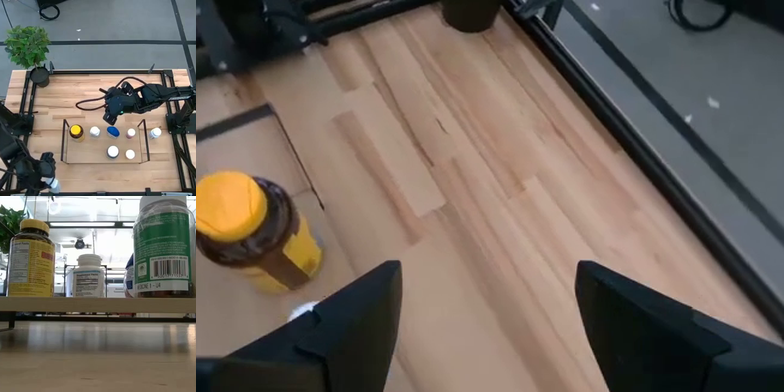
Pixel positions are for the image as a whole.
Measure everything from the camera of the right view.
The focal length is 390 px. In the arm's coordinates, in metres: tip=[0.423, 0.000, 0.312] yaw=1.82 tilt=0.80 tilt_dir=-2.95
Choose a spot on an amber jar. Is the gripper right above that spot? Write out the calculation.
Amber jar: at (254, 230)
Going straight down, the gripper lands at: (448, 362)
Offset right in the image: about -0.144 m
Offset up in the image: about 0.073 m
Image right, in the arm's axes = (cos(yaw), sin(yaw)) = (cos(1.82), sin(1.82)) = (-0.247, 0.969)
Image up, in the arm's axes = (-sin(yaw), cos(yaw)) = (-0.969, -0.247)
Move = offset right * image right + offset up * image up = -0.144 * (-0.247, 0.969) + 0.073 * (-0.969, -0.247) = (-0.035, -0.158) m
Target = tip + move = (0.423, 0.000) + (-0.035, -0.158) = (0.388, -0.158) m
Distance to move = sqrt((-0.035)^2 + (-0.158)^2) = 0.162 m
Lined up (within 0.02 m)? 0.162 >= 0.02, so no
